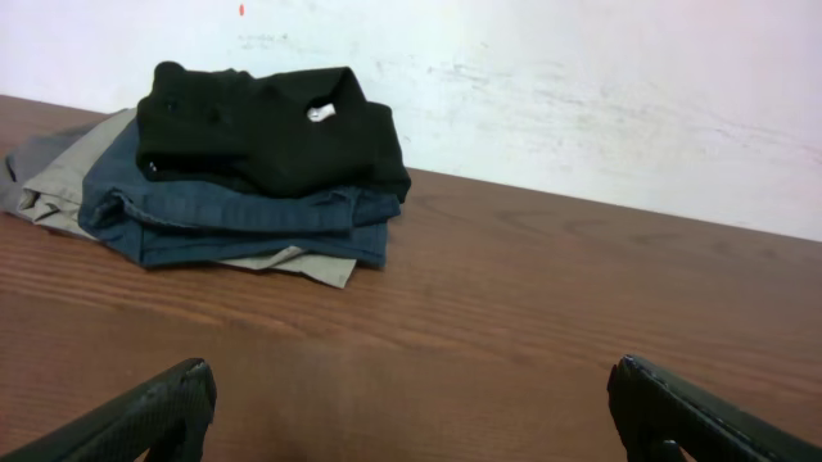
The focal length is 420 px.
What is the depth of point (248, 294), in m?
0.336
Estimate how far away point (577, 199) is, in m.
0.636
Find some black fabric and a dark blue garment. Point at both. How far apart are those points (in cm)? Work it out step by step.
Black fabric: pixel (229, 135), depth ≈ 35.0 cm
Dark blue garment: pixel (172, 222), depth ≈ 30.8 cm
Gap in the image plane ≈ 7.8 cm
Depth gap = 35.0 - 30.8 = 4.2 cm
Distance = √(gap in the image plane² + depth gap²) = √(7.8² + 4.2²) = 8.9 cm
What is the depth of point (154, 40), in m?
0.529
